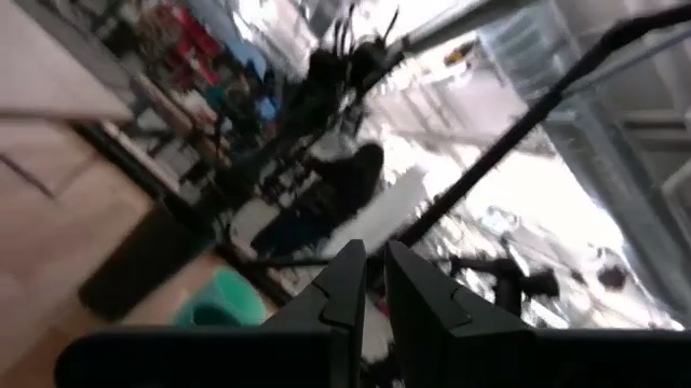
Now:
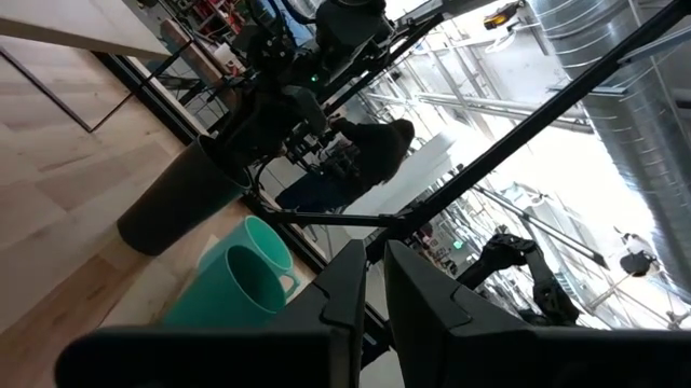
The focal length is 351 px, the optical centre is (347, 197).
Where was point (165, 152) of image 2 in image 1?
[132, 207]
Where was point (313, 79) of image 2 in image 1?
moved
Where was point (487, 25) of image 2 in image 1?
[446, 62]
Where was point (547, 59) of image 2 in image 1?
[505, 91]
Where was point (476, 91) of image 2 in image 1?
[444, 123]
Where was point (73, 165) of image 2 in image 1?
[33, 232]
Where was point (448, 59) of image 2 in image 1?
[414, 95]
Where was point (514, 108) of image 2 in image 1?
[480, 136]
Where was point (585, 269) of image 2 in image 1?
[566, 287]
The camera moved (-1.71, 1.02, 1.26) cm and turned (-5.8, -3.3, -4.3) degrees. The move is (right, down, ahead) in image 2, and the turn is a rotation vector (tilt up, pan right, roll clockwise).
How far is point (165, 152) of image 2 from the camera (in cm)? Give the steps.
Match in image 1: (132, 207)
Lens distortion: small
Without the rotation = (132, 207) rotated by (5.8, 3.3, 4.3) degrees = (159, 157)
Disparity in x = 159 − 165 = -6 px, too small to triangulate
Depth by eye ≈ 58.9 cm
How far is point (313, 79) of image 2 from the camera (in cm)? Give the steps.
Match in image 1: it moved, so can't triangulate
Depth by eye ≈ 39.0 cm
